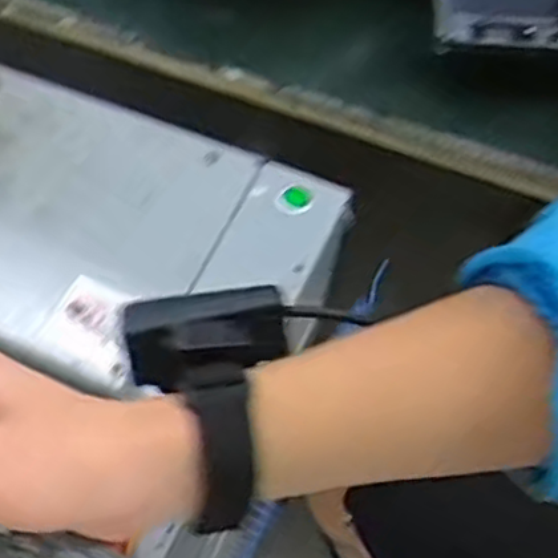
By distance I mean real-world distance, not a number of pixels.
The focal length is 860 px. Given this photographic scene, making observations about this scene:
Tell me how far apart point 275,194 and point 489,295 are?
277mm

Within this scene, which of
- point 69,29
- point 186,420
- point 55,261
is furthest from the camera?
point 69,29

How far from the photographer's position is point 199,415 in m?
0.315

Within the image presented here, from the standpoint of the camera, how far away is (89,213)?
59.3 cm

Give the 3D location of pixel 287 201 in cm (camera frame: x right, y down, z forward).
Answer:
(0.5, -5.4, 60.7)

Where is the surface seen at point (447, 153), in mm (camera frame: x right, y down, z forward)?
(111, -84, 598)

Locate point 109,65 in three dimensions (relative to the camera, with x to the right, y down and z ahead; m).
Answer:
(-0.128, -0.161, 0.637)

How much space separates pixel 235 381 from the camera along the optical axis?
0.322 m

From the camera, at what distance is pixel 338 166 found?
63.1cm

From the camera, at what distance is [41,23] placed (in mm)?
636

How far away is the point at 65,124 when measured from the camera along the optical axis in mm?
632

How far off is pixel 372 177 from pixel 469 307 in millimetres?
295

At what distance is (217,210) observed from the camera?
1.980ft

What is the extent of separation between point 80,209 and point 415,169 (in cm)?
23.5

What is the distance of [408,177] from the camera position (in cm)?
61.9

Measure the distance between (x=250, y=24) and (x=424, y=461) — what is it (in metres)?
0.403

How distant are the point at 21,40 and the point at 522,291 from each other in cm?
45.6

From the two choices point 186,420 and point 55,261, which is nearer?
point 186,420

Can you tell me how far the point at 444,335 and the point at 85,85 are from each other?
0.421m

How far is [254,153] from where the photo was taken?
62.5 centimetres

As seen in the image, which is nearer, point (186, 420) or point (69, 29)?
point (186, 420)

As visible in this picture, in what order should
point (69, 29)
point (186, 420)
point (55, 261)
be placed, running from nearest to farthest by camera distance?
point (186, 420), point (55, 261), point (69, 29)
